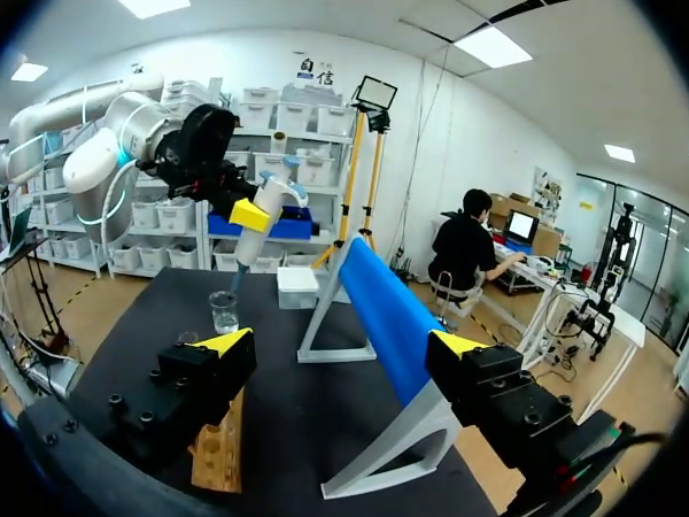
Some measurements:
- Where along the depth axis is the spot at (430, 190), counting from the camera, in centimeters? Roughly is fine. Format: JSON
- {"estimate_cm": 262}
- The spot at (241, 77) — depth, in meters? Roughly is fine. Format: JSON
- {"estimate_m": 1.71}
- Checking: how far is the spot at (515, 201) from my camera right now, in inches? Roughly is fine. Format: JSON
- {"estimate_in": 99}
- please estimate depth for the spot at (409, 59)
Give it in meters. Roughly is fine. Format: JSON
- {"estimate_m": 1.97}
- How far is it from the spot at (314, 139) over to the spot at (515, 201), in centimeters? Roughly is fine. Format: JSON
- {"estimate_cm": 259}
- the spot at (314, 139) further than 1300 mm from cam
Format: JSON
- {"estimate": true}
